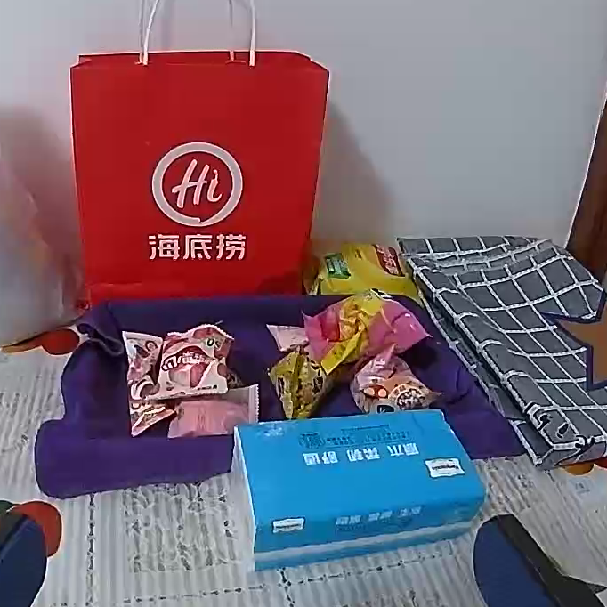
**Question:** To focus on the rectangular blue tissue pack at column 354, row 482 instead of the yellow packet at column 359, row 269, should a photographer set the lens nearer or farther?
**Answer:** nearer

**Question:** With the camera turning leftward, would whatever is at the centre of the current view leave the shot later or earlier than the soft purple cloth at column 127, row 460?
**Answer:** earlier

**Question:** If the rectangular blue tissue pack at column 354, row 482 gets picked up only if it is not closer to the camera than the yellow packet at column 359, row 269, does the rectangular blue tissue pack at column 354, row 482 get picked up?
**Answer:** no

